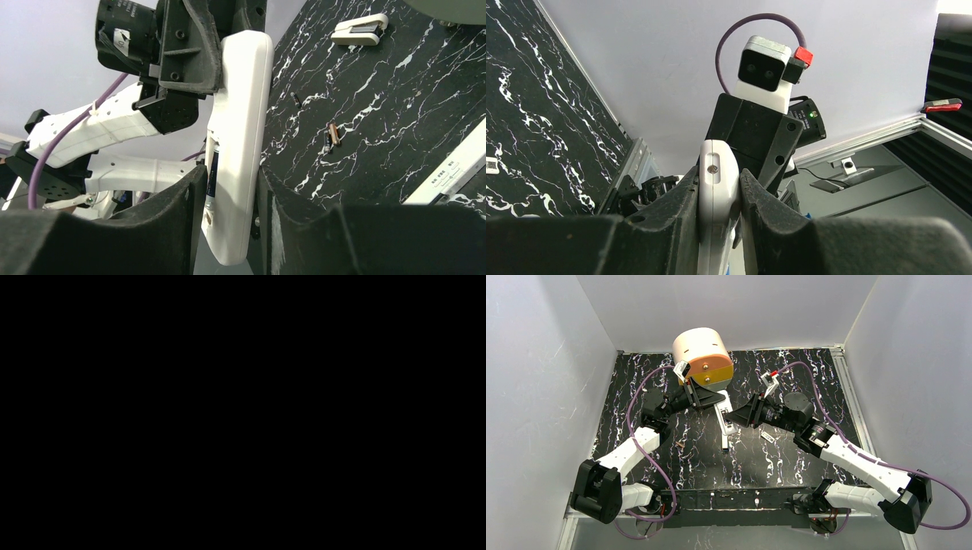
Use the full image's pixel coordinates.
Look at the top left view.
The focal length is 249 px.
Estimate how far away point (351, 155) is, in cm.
42.2
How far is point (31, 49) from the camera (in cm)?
54.9
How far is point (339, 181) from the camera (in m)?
0.42
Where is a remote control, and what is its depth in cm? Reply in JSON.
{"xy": [241, 114], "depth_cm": 12.3}
